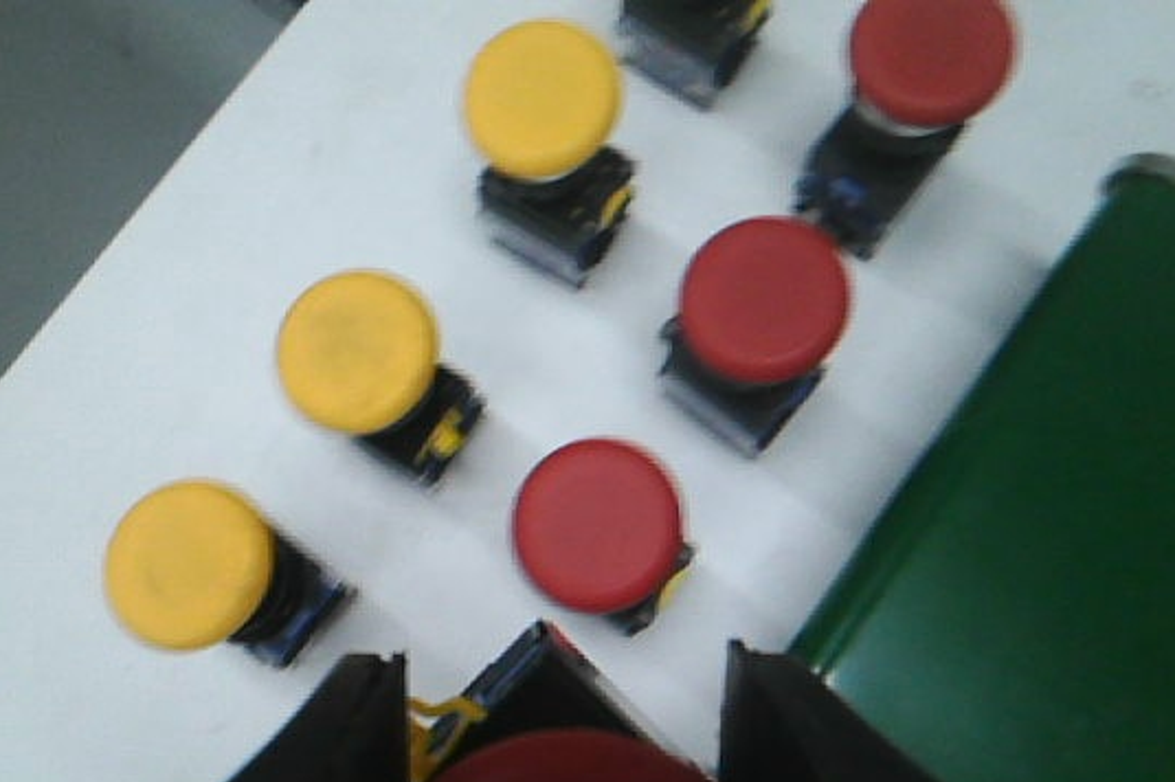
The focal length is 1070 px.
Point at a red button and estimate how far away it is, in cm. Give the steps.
Pixel: (596, 517)
Endpoints: (597, 440), (597, 611)
Span in pixels = 611 − 440 = 171 px
True span ≈ 3.8 cm
Depth = focal length × true span / span in pixels = 1070 × 3.8 / 171 = 23.8 cm
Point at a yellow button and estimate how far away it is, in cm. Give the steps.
Pixel: (543, 97)
Endpoints: (464, 99), (620, 99)
Span in pixels = 620 − 464 = 156 px
True span ≈ 3.7 cm
Depth = focal length × true span / span in pixels = 1070 × 3.7 / 156 = 25.4 cm
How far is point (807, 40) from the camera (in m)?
0.331
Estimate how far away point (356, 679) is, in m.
0.114
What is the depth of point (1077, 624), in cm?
22.6
